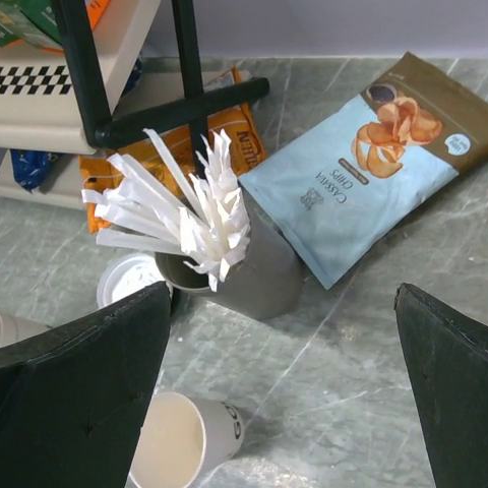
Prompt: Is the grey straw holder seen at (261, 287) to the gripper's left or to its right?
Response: left

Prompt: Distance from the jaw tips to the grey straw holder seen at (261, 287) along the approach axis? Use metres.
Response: 0.14 m

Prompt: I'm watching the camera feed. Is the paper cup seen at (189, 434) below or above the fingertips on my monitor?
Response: below

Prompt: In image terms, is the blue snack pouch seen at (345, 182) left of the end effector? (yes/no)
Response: no

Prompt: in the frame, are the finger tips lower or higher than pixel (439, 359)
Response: higher

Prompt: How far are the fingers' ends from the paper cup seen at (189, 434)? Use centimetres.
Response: 36 cm

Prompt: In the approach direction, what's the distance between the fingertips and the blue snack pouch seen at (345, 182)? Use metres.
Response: 0.28 m

